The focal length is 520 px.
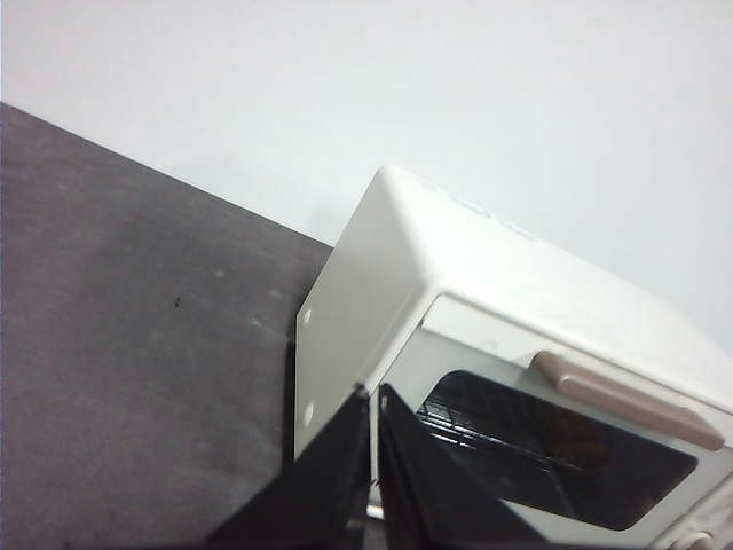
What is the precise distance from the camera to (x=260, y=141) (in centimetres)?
68.3

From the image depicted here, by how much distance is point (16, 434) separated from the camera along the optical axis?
308 millimetres

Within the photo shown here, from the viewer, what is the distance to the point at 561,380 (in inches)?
10.94

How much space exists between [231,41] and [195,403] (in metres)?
0.44

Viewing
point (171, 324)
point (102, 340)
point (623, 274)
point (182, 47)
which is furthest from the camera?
point (623, 274)

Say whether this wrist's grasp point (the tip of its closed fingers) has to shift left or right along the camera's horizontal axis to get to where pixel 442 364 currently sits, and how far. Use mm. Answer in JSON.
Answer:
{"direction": "right", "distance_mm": 38}

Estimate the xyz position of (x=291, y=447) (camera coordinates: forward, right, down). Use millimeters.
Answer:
(410, -66, 135)

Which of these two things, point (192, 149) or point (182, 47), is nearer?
point (182, 47)

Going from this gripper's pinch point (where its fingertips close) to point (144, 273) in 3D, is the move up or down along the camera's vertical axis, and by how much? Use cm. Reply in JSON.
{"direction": "up", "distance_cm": 2.9}

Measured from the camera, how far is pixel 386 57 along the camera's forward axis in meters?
0.64

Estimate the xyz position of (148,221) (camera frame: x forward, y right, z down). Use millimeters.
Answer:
(581, -252, -60)

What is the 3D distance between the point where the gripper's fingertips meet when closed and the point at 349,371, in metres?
0.20

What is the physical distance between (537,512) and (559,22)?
0.55 meters

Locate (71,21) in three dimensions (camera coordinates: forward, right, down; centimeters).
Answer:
(59.8, -34.9, -29.3)

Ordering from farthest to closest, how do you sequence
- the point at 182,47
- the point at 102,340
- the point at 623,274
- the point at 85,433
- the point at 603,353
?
1. the point at 623,274
2. the point at 182,47
3. the point at 102,340
4. the point at 85,433
5. the point at 603,353

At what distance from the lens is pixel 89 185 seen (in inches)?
22.94

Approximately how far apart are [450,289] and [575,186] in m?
0.55

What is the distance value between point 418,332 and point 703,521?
0.32 m

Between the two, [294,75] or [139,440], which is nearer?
[139,440]

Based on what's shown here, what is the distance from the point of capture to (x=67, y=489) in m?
0.30

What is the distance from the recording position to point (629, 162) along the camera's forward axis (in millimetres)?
728

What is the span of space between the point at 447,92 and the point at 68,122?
47.8 cm

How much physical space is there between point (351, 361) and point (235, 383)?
0.15 metres

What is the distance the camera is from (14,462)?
294 mm

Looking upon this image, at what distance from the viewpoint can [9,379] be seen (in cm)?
33.5

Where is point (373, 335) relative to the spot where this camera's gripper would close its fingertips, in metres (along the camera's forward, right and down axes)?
(0.182, -0.001, 0.009)

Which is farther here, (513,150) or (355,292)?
(513,150)
